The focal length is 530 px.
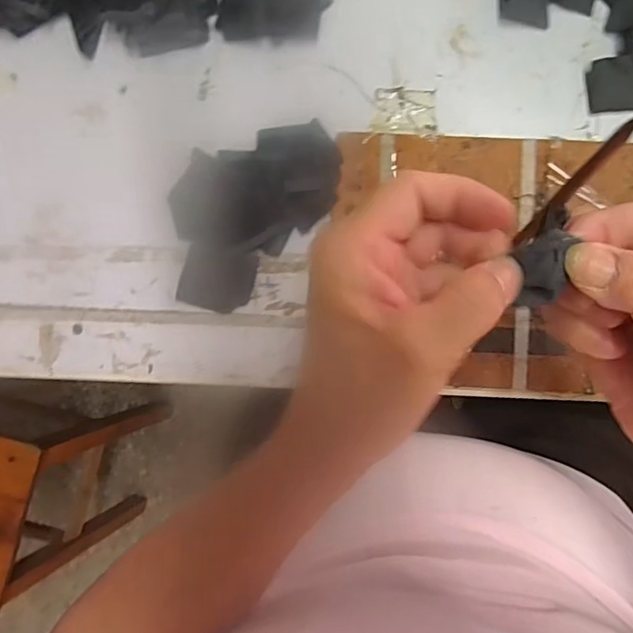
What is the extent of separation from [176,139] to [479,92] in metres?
0.228

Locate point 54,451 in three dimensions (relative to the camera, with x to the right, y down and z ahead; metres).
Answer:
(-0.363, 0.188, 0.808)

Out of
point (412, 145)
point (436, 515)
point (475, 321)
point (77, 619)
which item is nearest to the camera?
point (475, 321)

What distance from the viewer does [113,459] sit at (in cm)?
124.4

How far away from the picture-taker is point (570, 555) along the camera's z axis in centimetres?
29.9

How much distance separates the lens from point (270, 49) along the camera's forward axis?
397 mm

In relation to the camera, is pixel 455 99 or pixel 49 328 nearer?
pixel 455 99

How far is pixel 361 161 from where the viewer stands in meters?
0.373

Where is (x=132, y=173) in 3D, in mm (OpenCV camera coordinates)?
(-136, -108, 411)

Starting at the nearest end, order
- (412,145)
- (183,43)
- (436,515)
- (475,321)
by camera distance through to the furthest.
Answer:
(475,321), (436,515), (412,145), (183,43)

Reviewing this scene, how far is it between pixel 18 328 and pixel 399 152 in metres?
0.315

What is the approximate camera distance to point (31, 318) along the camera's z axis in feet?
1.398

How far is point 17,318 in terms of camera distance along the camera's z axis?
1.409 feet

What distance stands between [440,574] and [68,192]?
371mm

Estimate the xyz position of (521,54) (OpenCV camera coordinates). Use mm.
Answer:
(152, -195, 365)

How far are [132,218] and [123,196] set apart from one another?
0.060 feet

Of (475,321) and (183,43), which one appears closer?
(475,321)

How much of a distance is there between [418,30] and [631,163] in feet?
0.603

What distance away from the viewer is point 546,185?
34.8 cm

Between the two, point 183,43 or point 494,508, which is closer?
point 494,508

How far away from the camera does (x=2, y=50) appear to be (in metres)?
0.436

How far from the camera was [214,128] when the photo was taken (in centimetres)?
39.6

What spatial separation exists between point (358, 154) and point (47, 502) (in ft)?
3.748
